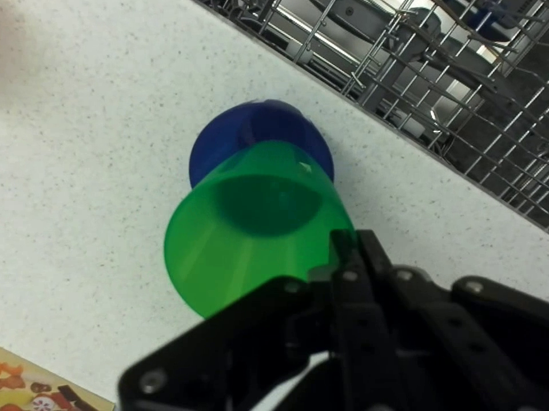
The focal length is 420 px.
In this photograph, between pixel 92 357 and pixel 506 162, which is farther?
pixel 506 162

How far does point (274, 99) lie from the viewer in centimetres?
28.2

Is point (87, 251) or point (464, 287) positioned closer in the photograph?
point (464, 287)

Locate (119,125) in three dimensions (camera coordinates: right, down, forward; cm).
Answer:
(-11.0, -5.7, 29.9)

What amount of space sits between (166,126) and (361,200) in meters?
0.150

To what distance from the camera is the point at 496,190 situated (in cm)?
62.4

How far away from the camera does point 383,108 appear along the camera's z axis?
709mm

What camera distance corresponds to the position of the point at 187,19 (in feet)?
0.876

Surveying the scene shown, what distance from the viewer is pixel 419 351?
99mm

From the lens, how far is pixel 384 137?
288 mm

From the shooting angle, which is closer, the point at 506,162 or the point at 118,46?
the point at 118,46

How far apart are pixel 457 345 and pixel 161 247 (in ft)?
0.917

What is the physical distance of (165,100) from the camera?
0.948 ft

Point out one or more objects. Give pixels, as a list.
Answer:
- green cup [253, 257]

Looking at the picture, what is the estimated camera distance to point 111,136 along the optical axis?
302 millimetres

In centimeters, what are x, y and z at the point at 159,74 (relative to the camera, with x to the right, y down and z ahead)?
(-7.8, -8.8, 28.2)

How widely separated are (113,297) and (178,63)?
20.7cm

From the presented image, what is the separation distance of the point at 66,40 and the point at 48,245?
165 millimetres
